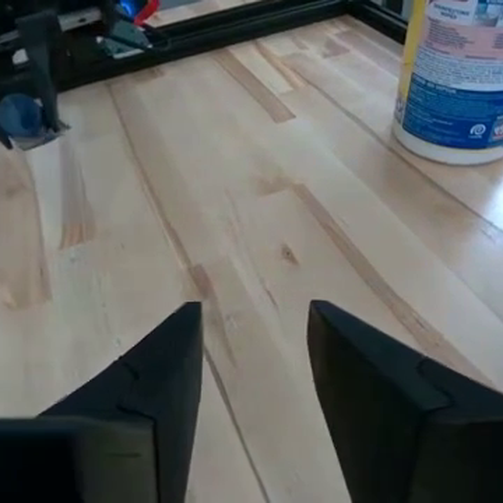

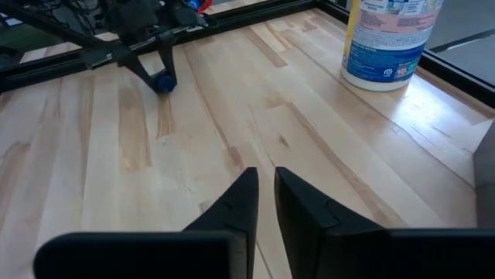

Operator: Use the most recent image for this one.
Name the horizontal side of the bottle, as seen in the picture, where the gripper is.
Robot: Left.
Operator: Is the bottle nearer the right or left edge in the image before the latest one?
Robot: Right.
